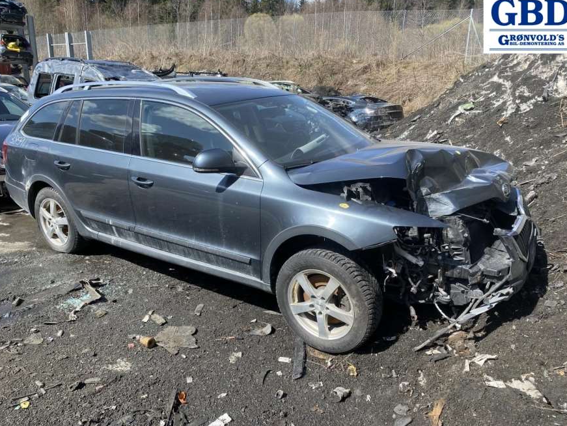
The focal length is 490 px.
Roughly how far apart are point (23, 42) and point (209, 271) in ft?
48.0

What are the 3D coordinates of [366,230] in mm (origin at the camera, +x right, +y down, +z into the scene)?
(526, 114, 3138)

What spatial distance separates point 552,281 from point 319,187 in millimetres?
2119

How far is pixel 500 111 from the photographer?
8157 mm

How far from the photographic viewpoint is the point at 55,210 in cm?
534

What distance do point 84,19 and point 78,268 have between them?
4982 centimetres

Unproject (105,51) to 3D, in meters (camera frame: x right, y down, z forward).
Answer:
(-12.85, -11.60, 35.50)

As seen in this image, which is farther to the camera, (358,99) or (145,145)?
(358,99)

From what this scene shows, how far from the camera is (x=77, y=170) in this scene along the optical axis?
4759 millimetres

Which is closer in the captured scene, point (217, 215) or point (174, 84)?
point (217, 215)

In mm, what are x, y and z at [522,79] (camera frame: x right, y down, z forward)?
(4067, -2277, 8439)

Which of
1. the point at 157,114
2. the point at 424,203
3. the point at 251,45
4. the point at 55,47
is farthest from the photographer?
the point at 55,47

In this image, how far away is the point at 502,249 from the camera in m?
3.49

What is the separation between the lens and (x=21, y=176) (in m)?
5.53

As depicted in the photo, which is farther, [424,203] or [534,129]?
[534,129]

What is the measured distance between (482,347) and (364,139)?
6.83ft

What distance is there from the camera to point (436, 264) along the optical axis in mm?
3270

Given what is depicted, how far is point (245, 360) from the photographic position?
11.5 feet

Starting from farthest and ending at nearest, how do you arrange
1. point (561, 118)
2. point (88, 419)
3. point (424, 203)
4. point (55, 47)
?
1. point (55, 47)
2. point (561, 118)
3. point (424, 203)
4. point (88, 419)

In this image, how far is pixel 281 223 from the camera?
348 centimetres

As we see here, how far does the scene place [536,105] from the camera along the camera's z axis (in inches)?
303

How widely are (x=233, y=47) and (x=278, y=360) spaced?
30549mm

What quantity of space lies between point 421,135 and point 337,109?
6755mm
